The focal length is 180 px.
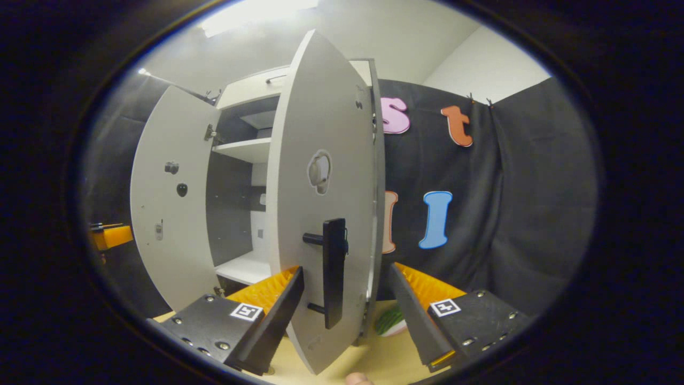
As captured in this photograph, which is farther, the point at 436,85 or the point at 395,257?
the point at 436,85

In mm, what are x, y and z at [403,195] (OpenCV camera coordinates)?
(235, -2, 628)

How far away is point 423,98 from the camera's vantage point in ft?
2.012

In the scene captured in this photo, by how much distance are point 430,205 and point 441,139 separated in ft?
1.076

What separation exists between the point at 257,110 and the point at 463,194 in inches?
33.50

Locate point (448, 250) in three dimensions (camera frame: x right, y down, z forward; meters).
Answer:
(0.459, 0.266, 0.605)

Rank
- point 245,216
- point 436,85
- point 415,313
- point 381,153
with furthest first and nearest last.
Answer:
point 436,85, point 245,216, point 381,153, point 415,313

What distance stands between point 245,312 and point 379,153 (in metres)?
0.322

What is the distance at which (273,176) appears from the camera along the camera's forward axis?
0.145 metres

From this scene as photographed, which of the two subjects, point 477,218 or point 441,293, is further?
point 477,218

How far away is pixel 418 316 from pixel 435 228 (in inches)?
25.49

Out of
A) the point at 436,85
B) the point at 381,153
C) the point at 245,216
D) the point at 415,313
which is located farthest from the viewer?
the point at 436,85

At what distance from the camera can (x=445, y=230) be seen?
1.999ft

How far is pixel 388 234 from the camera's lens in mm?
633

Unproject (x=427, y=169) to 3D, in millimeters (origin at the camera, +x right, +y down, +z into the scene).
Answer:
(343, -124, 616)

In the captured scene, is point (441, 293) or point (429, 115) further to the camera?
point (429, 115)

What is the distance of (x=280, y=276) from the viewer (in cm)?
12.6

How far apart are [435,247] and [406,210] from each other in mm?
232

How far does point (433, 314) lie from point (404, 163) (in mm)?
634

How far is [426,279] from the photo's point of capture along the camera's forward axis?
0.107m

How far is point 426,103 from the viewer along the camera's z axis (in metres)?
0.612

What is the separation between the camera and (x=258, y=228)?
601 mm

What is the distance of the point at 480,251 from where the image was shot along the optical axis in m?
0.574
